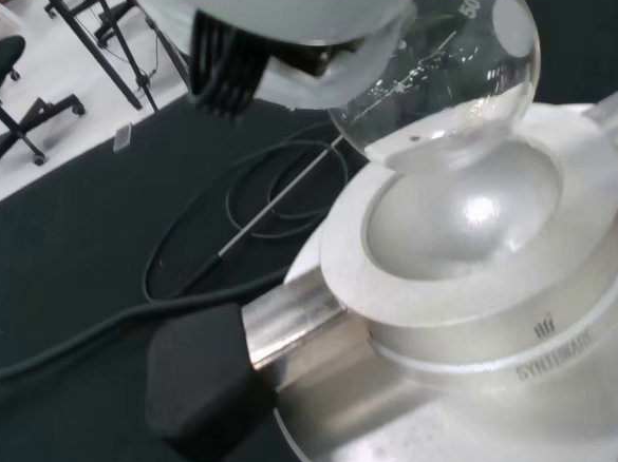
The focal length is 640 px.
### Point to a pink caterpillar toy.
not in view

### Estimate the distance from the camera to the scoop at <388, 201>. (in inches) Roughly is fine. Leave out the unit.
not in frame

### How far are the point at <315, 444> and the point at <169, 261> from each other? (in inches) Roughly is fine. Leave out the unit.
13

